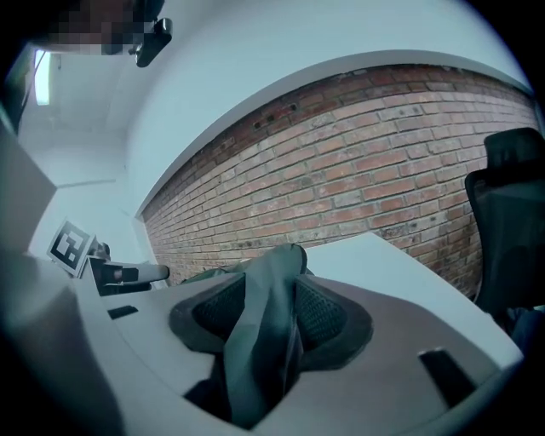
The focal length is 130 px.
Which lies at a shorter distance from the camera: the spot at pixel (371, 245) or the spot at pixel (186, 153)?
the spot at pixel (371, 245)
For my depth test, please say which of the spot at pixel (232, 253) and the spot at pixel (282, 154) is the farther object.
the spot at pixel (232, 253)
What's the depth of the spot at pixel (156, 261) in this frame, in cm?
around 159.4 centimetres
